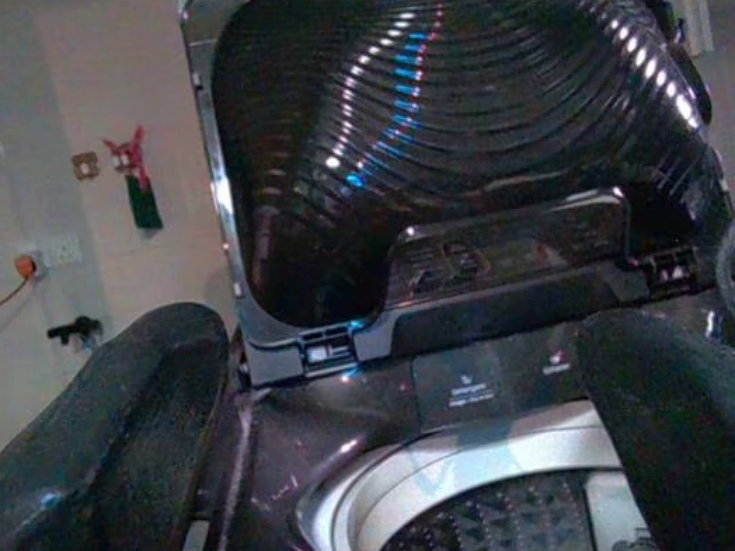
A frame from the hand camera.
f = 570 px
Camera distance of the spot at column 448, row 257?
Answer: 0.506 m
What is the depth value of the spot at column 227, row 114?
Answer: 0.482 m
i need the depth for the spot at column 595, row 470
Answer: 0.600 m
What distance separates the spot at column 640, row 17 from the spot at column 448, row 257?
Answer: 0.274 m
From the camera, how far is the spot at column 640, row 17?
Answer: 0.506 m
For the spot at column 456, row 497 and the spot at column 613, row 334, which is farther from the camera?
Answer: the spot at column 456, row 497
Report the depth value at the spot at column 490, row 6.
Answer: 0.484 m
